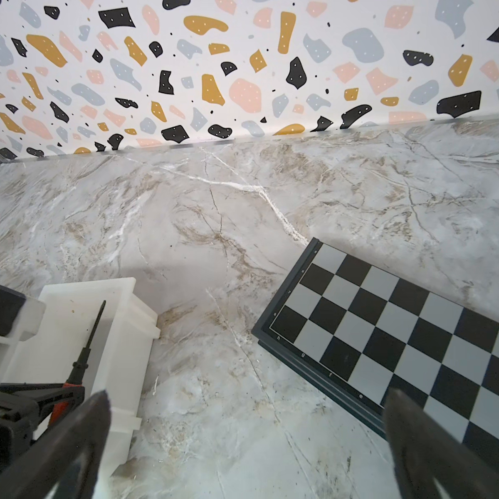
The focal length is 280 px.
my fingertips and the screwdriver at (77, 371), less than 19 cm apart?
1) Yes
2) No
2
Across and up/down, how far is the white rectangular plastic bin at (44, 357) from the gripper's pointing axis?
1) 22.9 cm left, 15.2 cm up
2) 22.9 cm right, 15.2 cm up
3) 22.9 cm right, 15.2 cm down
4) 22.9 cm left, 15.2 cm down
4
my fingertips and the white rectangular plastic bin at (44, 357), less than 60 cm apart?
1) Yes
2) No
1
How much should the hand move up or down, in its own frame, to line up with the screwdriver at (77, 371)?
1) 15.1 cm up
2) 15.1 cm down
2
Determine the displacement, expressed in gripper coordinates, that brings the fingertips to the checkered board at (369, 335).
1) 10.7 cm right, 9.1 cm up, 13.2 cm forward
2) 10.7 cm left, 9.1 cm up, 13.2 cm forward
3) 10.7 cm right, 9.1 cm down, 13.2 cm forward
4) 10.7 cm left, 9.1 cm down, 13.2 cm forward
3
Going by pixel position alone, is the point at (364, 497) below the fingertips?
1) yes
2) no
1
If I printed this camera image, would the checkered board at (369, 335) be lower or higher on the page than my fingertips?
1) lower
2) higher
2
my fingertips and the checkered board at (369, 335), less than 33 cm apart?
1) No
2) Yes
2
